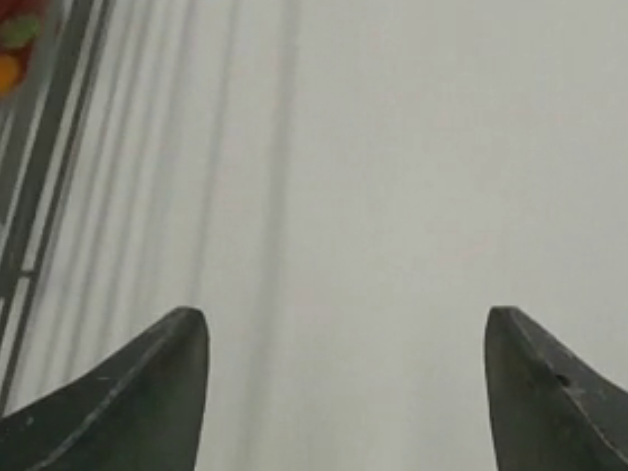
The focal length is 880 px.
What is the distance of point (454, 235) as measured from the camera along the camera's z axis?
0.388 m

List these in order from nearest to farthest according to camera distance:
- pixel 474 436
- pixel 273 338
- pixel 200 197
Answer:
pixel 474 436 → pixel 273 338 → pixel 200 197

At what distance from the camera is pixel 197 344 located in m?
0.148

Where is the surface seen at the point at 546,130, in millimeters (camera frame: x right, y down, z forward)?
(111, -50, 410)

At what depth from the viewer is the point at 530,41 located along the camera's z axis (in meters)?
0.437

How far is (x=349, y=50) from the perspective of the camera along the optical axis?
44.5 centimetres

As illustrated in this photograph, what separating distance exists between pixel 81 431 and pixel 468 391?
0.279 meters

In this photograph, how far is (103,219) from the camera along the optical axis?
41.1 centimetres

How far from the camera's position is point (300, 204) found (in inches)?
15.91

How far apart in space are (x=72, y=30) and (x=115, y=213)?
10.9cm

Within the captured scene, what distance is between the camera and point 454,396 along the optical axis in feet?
1.161

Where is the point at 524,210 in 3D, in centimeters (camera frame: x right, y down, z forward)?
(9.5, -1.1, 39.1)

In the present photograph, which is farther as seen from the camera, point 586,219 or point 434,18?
point 434,18

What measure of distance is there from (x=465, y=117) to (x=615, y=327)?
0.405 feet

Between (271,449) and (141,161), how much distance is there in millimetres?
155

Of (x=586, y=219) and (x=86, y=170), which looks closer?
(x=586, y=219)

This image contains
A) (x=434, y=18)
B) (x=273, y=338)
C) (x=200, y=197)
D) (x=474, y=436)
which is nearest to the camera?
(x=474, y=436)

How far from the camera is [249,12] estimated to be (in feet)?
1.525

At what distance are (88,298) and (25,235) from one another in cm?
4.4

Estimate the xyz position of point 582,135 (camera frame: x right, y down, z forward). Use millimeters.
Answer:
(127, -48, 407)

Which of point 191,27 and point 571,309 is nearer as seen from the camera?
point 571,309

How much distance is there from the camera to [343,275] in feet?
1.263

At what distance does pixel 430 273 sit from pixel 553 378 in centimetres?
27.4
